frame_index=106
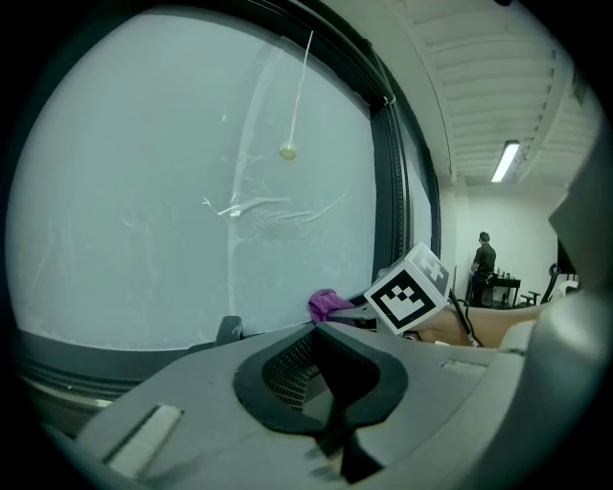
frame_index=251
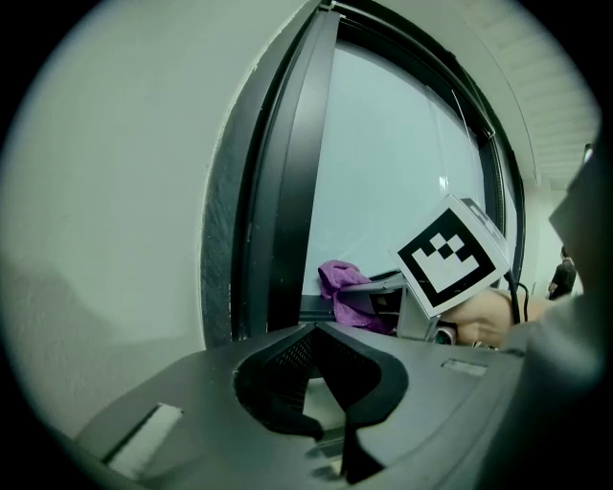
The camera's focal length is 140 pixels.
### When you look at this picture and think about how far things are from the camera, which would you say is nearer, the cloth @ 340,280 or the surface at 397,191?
The cloth @ 340,280.

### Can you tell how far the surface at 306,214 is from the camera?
Approximately 0.136 m.

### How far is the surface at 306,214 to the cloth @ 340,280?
Approximately 0.114 m.

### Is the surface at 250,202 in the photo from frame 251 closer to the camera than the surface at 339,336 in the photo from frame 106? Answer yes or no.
No.

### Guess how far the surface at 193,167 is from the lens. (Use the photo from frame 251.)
Approximately 0.101 m.

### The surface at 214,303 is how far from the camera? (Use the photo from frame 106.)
Approximately 0.162 m.

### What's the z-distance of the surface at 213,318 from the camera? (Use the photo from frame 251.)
Approximately 0.123 m.

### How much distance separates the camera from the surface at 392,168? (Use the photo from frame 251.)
Approximately 0.257 m.

